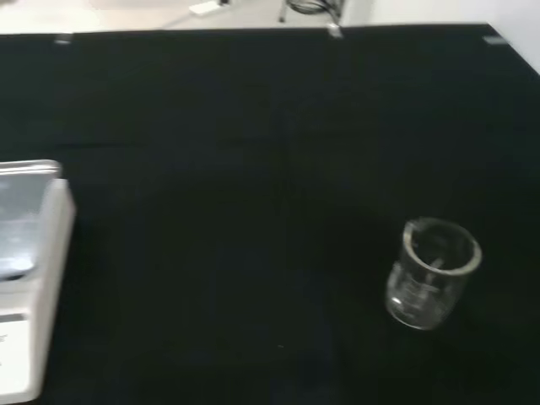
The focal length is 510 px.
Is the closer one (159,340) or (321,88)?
(159,340)

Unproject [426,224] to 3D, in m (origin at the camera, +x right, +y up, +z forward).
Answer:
(0.151, -0.020, 0.506)

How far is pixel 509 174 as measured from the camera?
71.0cm

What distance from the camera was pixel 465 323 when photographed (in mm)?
532

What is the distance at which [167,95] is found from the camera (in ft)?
2.603

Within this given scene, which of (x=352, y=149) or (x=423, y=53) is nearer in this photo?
(x=352, y=149)

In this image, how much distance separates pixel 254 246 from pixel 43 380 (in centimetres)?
24.7

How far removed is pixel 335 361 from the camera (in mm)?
492

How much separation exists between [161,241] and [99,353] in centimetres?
14.4

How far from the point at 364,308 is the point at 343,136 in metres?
0.296

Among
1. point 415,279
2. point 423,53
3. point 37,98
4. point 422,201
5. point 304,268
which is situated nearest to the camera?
point 415,279

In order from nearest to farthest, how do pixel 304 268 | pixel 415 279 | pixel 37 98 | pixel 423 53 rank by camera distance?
pixel 415 279 < pixel 304 268 < pixel 37 98 < pixel 423 53

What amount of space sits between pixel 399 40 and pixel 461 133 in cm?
28.9

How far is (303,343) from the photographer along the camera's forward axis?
503 millimetres

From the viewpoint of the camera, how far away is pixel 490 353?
1.669 feet

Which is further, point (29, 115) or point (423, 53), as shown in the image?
point (423, 53)

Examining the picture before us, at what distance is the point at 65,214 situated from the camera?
576mm

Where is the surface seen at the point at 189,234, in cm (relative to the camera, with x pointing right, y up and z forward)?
(-9.6, -3.6, 59.4)

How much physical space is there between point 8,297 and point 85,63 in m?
0.498

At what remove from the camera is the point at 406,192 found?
2.194 ft

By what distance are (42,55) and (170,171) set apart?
1.199ft

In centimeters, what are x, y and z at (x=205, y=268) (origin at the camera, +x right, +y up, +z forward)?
(-7.3, -7.1, 56.0)

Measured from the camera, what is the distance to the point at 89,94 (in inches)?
30.78
